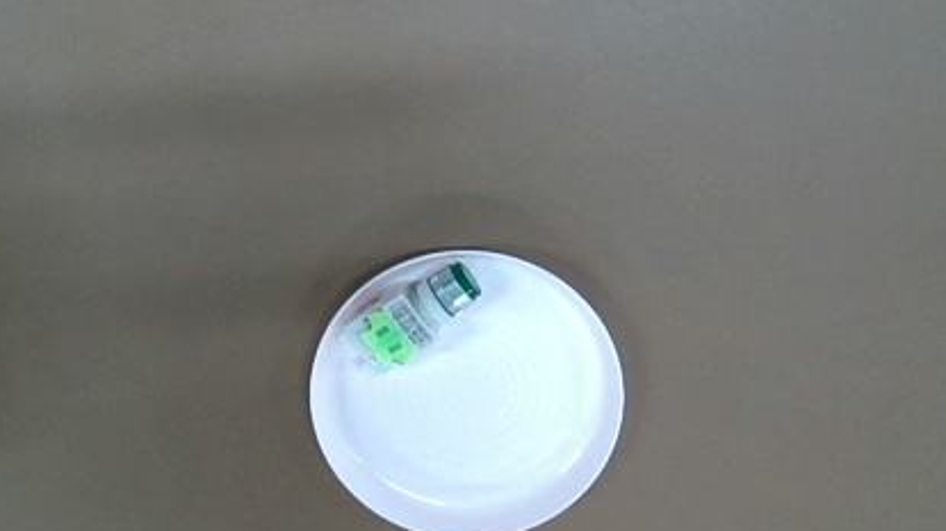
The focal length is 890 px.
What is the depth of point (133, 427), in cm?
54.5
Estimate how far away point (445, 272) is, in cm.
49.6
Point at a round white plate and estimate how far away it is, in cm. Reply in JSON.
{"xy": [470, 445], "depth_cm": 54.2}
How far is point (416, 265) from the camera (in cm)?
50.3
